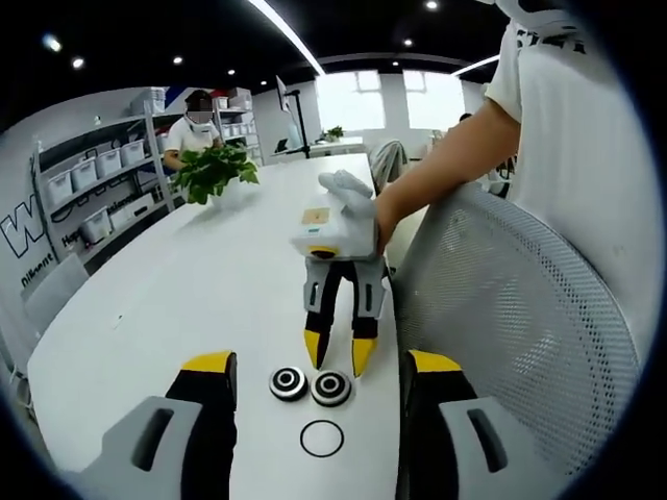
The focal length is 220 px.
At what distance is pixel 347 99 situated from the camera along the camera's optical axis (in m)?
4.28

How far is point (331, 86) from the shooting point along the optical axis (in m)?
4.15

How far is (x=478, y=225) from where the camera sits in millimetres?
206

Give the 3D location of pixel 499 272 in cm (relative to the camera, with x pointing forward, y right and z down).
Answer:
(16.2, 16.1, 1.7)

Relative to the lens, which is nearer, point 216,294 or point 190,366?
point 190,366

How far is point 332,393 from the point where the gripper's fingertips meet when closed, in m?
0.12

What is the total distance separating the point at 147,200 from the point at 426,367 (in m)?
2.90

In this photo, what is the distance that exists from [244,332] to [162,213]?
2827 mm

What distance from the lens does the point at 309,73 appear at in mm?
4000

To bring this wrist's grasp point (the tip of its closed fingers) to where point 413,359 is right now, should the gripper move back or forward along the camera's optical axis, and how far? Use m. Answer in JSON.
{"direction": "back", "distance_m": 0.022}

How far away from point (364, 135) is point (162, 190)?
14.480ft

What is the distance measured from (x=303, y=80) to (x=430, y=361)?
5937mm

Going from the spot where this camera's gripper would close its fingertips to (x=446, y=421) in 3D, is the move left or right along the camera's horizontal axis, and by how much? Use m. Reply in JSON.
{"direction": "right", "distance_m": 0.034}

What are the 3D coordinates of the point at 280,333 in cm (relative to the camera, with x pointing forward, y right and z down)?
(29.6, -6.9, 11.4)

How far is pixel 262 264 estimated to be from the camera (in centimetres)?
46.3

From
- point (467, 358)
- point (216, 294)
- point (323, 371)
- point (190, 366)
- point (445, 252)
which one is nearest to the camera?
point (190, 366)

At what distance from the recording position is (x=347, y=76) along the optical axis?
155.49 inches

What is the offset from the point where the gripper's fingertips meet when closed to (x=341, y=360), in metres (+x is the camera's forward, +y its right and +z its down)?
(0.132, 0.011, 0.072)

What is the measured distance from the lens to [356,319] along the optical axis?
0.22 meters

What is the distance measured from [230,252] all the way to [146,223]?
248.4 cm

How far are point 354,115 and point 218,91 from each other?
10.277 feet

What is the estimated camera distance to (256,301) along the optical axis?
14.19 inches

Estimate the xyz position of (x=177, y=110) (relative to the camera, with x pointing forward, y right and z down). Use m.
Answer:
(1.921, -2.000, -1.888)

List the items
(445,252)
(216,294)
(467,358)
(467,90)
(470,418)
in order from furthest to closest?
(467,90), (216,294), (445,252), (467,358), (470,418)

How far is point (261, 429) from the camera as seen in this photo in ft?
0.57

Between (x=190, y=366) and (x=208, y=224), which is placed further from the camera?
(x=208, y=224)

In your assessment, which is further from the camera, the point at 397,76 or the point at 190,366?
the point at 397,76
